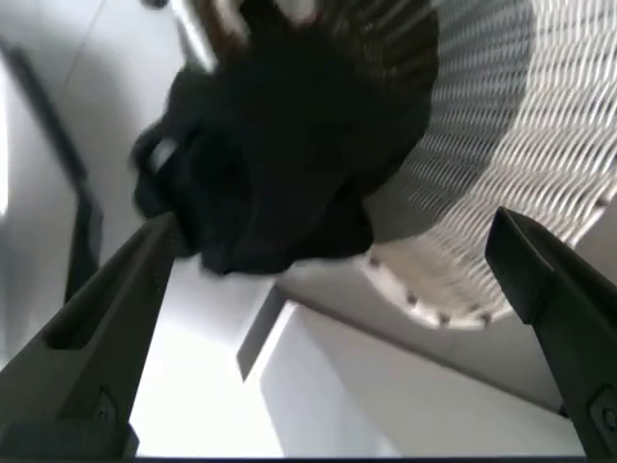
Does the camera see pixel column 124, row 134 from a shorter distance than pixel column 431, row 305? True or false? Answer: False
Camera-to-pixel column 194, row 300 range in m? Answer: 0.697 m
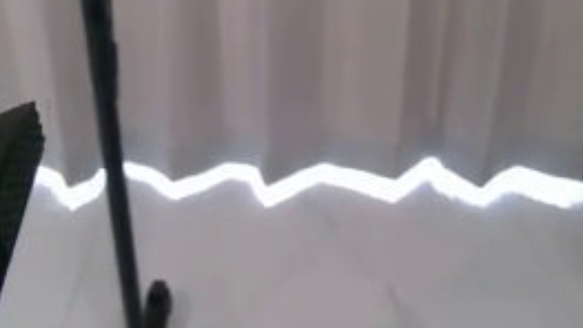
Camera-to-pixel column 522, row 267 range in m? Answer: 1.265 m
